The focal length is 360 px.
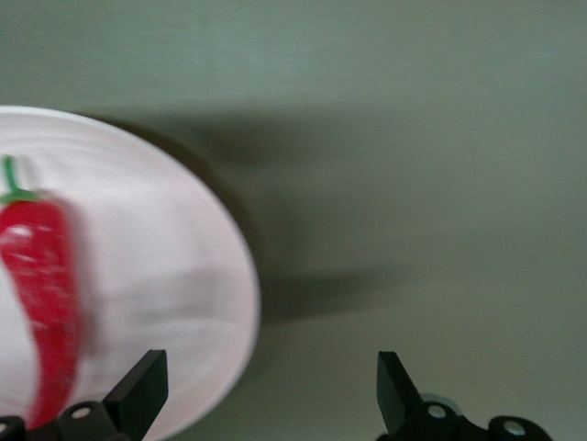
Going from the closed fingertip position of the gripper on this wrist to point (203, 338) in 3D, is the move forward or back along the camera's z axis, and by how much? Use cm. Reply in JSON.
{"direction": "forward", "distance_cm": 4.4}

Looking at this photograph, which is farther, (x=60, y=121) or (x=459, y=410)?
(x=459, y=410)

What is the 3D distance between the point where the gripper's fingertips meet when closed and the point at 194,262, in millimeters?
67

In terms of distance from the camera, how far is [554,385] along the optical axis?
11.17 inches

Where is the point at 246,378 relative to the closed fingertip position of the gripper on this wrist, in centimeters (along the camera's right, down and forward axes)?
(-2.3, 4.1, 7.2)

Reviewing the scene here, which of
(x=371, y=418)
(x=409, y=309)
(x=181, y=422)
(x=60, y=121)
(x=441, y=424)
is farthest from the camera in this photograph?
(x=371, y=418)

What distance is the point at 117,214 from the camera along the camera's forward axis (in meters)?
0.178

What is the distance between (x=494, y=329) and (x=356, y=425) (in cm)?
12.4

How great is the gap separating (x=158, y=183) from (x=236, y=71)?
6.7 cm

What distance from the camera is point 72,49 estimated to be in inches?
6.40

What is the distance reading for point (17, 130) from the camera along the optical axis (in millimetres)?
151

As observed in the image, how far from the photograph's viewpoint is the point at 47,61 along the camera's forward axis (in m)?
0.162

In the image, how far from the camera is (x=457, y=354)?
0.257 meters

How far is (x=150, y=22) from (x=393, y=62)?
0.121m

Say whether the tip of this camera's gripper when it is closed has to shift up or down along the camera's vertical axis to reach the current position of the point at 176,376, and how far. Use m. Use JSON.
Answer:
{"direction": "down", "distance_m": 0.029}

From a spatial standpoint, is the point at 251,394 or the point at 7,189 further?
the point at 251,394

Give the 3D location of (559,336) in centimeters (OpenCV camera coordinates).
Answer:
(20.1, 8.5, 26.8)

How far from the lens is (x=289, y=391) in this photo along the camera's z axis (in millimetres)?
245

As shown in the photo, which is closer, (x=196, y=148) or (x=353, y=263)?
(x=196, y=148)

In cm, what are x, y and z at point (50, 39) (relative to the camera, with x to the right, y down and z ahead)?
(-11.1, -8.4, 16.0)

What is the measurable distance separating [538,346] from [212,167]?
272 millimetres

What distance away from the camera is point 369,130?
7.71 inches

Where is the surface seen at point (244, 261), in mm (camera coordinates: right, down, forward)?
(-27, 19, 184)

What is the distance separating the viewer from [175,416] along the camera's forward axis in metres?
0.214

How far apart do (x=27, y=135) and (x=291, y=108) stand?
0.398 feet

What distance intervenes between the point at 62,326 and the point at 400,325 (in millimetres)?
205

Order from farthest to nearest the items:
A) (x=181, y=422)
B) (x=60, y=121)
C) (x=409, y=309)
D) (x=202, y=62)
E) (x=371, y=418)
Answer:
(x=371, y=418)
(x=409, y=309)
(x=181, y=422)
(x=202, y=62)
(x=60, y=121)
